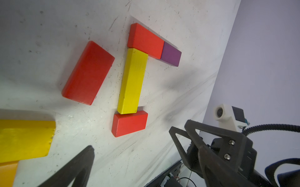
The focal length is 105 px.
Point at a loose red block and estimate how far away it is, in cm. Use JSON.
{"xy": [88, 73], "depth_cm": 11.2}
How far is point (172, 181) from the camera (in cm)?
33.8
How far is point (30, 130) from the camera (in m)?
0.092
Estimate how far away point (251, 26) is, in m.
0.437
